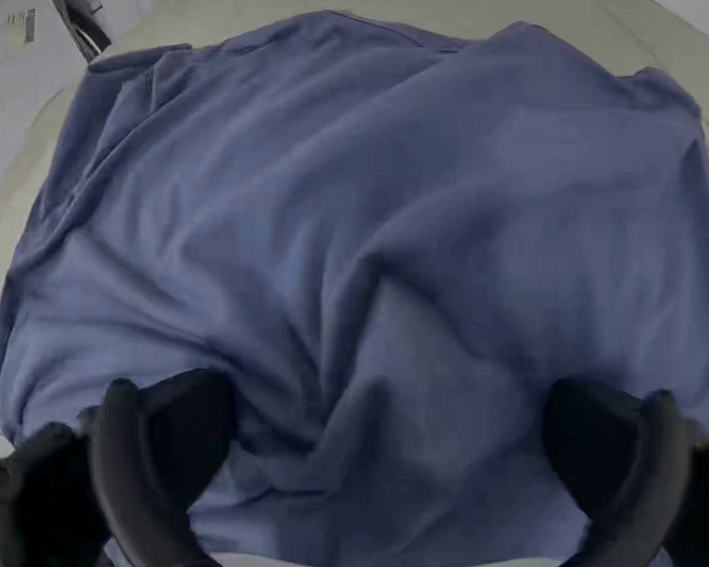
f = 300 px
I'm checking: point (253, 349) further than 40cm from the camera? no
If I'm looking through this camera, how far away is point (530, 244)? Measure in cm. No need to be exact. 14cm
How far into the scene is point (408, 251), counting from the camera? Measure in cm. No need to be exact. 14cm
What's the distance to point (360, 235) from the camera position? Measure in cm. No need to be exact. 15cm
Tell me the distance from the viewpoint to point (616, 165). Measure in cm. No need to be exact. 13cm
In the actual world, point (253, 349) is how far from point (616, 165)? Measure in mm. 243mm
